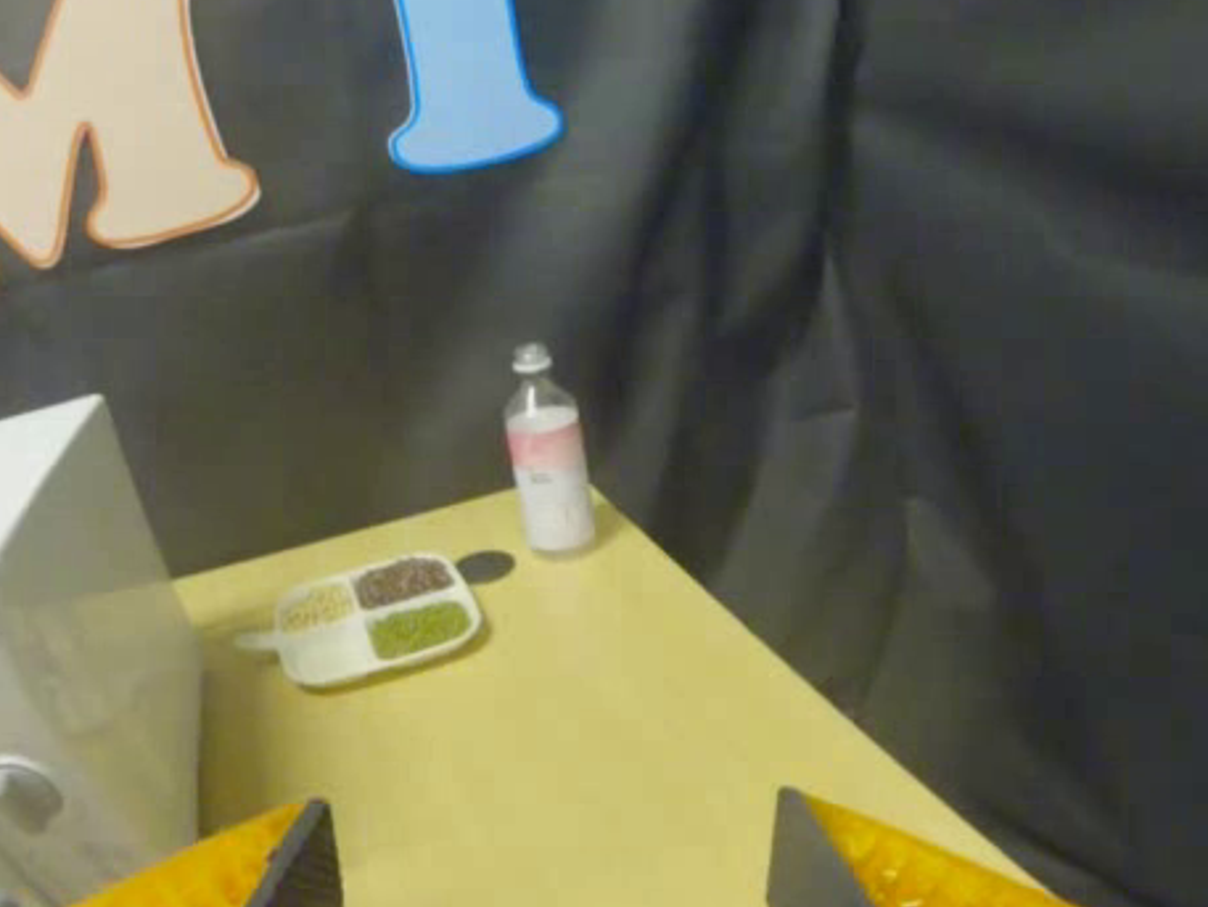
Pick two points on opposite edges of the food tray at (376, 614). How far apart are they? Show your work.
Physical size ~ 17.3 cm
Opposite edges: (269, 651), (473, 594)
Size in pixels = sqrt((473 - 269)**2 + (651 - 594)**2) = 212 px
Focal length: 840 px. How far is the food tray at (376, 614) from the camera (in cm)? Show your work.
Distance from the camera = focal length * physical size / size in pixels = 840 * 17.3 / 212 = 68.5 cm
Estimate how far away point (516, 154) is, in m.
0.733
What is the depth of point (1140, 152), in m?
0.496
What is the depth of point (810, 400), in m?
0.900
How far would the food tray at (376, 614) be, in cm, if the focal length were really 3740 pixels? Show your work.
Distance from the camera = focal length * physical size / size in pixels = 3740 * 17.3 / 212 = 305.2 cm
